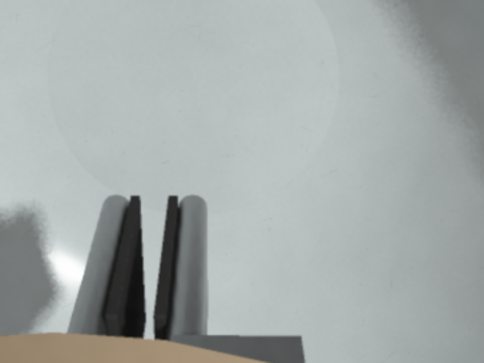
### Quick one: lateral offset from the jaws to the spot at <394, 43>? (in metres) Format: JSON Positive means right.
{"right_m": 0.048}

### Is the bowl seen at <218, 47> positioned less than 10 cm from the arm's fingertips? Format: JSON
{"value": true}

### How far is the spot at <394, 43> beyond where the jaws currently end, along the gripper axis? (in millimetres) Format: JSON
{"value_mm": 62}

